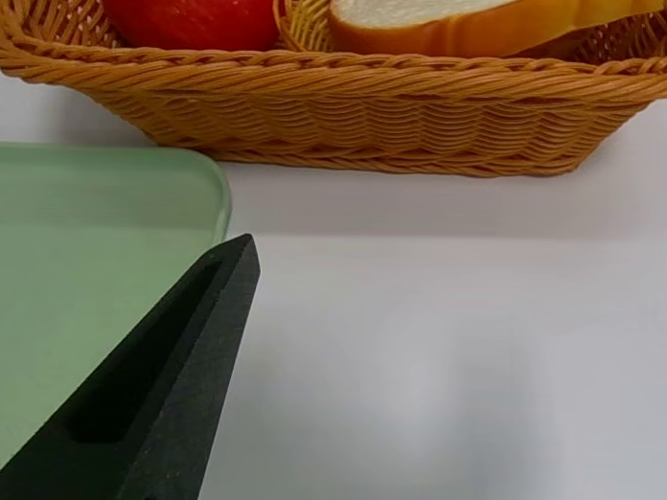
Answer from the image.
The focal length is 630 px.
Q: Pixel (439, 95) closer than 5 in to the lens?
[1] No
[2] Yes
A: [1] No
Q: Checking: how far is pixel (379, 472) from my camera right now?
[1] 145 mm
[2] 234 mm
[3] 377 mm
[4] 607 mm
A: [2] 234 mm
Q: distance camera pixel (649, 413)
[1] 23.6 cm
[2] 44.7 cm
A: [1] 23.6 cm
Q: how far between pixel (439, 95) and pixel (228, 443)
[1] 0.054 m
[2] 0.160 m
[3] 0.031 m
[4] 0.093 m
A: [2] 0.160 m
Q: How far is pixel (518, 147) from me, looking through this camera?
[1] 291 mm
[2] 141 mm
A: [1] 291 mm
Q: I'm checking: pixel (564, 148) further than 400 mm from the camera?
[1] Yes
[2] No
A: [2] No
